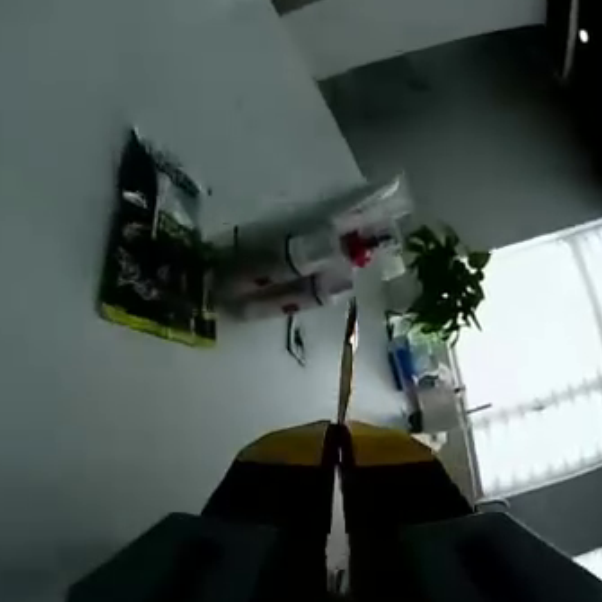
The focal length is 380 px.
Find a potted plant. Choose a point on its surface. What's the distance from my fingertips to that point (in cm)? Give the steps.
Where the fingertips would meet: at (326, 394), depth ≈ 12.4 cm
Potted plant: at (450, 274), depth ≈ 117.3 cm
Forward = object depth - fingertip depth = 117.3 - 12.4 = 104.9 cm
Right of the fingertips ≈ 37.5 cm
Down from the fingertips ≈ 3.3 cm
Straight-line distance = sqrt(forward^2 + right^2 + down^2) = sqrt(104.9^2 + 37.5^2 + 3.3^2) = 111.5 cm
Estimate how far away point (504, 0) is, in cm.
213.1
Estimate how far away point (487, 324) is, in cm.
235.9
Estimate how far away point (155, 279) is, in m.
0.238
